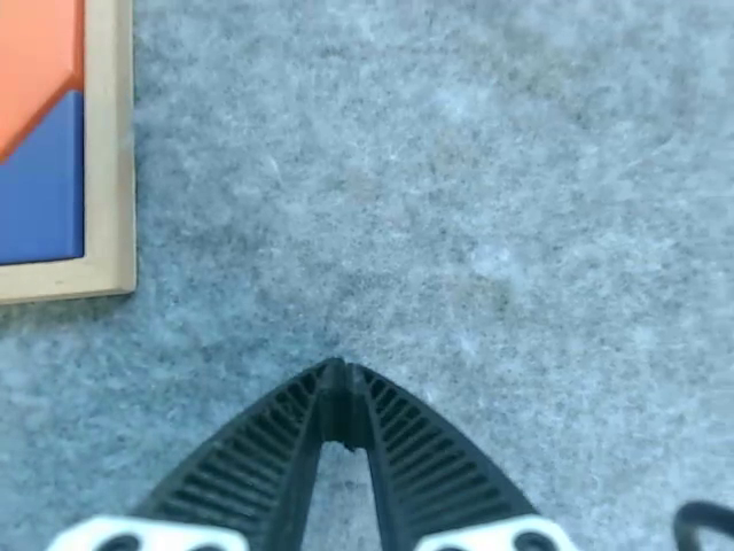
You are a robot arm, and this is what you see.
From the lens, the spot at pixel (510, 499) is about 9 centimeters away.
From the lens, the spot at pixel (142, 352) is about 14 centimeters away.
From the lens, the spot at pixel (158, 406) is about 14 centimeters away.
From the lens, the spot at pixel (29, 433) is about 14 centimeters away.
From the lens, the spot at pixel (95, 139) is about 14 centimeters away.
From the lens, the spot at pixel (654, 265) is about 13 centimeters away.
